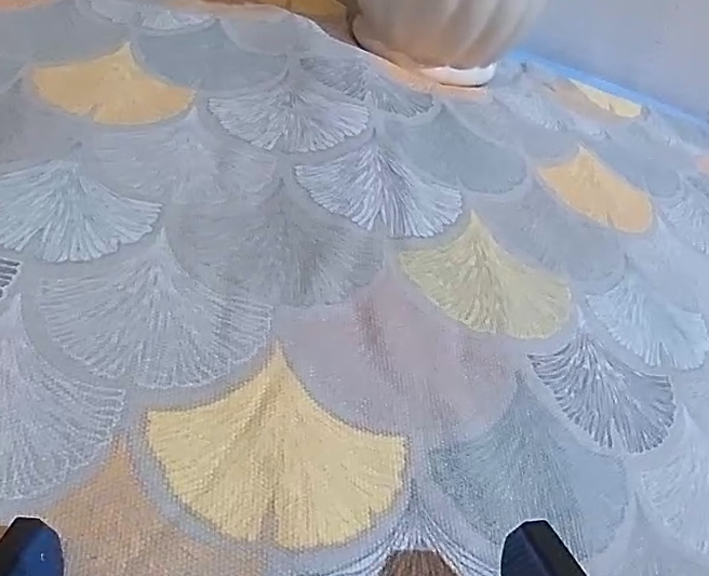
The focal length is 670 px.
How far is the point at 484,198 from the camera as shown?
22.9 centimetres

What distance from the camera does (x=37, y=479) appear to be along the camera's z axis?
0.381 ft

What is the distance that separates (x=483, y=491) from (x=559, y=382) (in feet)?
0.154

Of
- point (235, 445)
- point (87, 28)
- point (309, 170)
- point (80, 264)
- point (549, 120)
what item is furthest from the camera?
point (549, 120)

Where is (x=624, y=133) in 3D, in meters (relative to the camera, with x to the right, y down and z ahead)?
(0.141, -0.082, 0.322)

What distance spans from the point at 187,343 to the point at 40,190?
0.223 ft

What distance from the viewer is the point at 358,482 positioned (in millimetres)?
138

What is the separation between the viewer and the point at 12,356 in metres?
0.133

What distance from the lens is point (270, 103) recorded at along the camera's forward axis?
23.3cm

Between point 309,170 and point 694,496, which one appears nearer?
point 694,496

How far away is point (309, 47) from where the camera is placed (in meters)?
0.273

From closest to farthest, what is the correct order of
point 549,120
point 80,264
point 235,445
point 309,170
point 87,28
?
point 235,445
point 80,264
point 309,170
point 87,28
point 549,120

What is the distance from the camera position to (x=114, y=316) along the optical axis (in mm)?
150

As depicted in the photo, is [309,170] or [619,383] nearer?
[619,383]

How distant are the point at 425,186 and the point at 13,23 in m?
0.179

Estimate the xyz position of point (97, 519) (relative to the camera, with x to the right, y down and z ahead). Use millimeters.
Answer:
(-49, 44, 115)

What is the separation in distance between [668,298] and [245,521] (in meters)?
0.175

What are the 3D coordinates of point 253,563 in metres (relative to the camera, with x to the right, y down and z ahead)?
(-0.019, 0.053, 0.119)

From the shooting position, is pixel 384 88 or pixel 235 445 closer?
pixel 235 445

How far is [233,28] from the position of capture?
26.7 centimetres

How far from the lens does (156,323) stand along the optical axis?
152 millimetres

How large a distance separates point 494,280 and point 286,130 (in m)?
0.086

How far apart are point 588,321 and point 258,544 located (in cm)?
12.8
